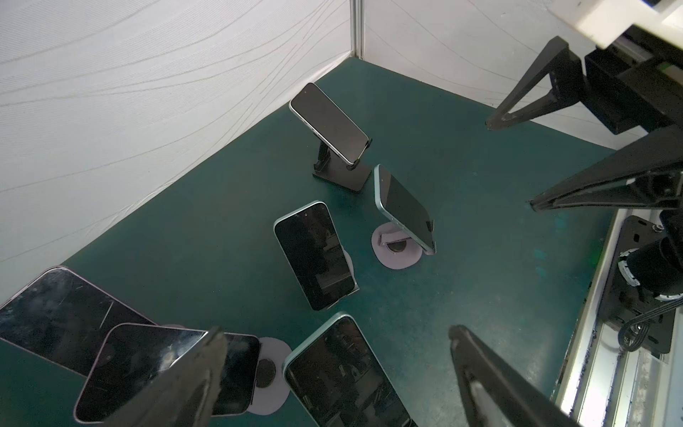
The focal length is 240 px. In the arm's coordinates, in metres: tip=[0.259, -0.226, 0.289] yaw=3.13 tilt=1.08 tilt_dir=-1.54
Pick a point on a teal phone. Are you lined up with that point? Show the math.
Teal phone: at (335, 377)
Spot straight below the gripper: (349, 366)
Gap right in the picture ≈ -0.012 m
Gap up in the picture ≈ -0.007 m
Picture right, in the arm's axes = (cos(yaw), sin(yaw)) = (cos(3.13), sin(3.13)) = (-1.000, 0.012)
Picture up, in the arm's axes = (-sin(yaw), cos(yaw)) = (-0.012, -1.000)
Move = gap right * picture right + gap up * picture up = -0.012 * (-1.000, 0.012) + (-0.007) * (-0.012, -1.000) = (0.012, 0.007) m
Target = tip + move = (0.259, -0.226) + (0.012, 0.007) = (0.271, -0.219) m
Length of the move = sqrt(0.012^2 + 0.007^2) = 0.014 m
Lined up (within 0.02 m)? 0.014 < 0.02, so yes
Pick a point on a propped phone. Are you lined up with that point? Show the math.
Propped phone: at (304, 230)
Spot straight below the gripper: (349, 366)
Gap right in the picture ≈ -0.051 m
Gap up in the picture ≈ 0.135 m
Picture right, in the arm's axes = (cos(yaw), sin(yaw)) = (cos(3.13), sin(3.13)) = (-1.000, 0.012)
Picture up, in the arm's axes = (-sin(yaw), cos(yaw)) = (-0.012, -1.000)
Move = gap right * picture right + gap up * picture up = -0.051 * (-1.000, 0.012) + 0.135 * (-0.012, -1.000) = (0.049, -0.136) m
Target = tip + move = (0.259, -0.226) + (0.049, -0.136) = (0.308, -0.362) m
Length of the move = sqrt(0.049^2 + (-0.136)^2) = 0.145 m
Lined up (within 0.02 m)? 0.145 >= 0.02, so no
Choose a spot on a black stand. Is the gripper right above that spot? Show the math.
Black stand: at (331, 169)
Spot straight below the gripper: (349, 366)
Gap right in the picture ≈ -0.030 m
Gap up in the picture ≈ 0.342 m
Picture right, in the arm's axes = (cos(yaw), sin(yaw)) = (cos(3.13), sin(3.13)) = (-1.000, 0.012)
Picture up, in the arm's axes = (-sin(yaw), cos(yaw)) = (-0.012, -1.000)
Move = gap right * picture right + gap up * picture up = -0.030 * (-1.000, 0.012) + 0.342 * (-0.012, -1.000) = (0.026, -0.342) m
Target = tip + move = (0.259, -0.226) + (0.026, -0.342) = (0.285, -0.568) m
Length of the move = sqrt(0.026^2 + (-0.342)^2) = 0.343 m
Lined up (within 0.02 m)? 0.343 >= 0.02, so no
